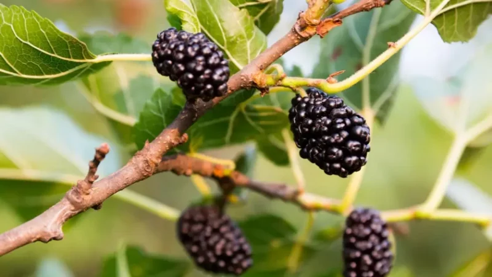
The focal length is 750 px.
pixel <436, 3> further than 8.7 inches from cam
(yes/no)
no

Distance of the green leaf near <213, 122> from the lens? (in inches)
7.4 inches

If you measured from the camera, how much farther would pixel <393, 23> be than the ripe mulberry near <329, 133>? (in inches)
1.9 inches

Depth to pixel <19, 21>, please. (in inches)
6.4 inches

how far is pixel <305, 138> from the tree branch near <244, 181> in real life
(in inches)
2.1 inches

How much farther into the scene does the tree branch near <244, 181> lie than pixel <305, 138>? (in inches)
2.0 inches

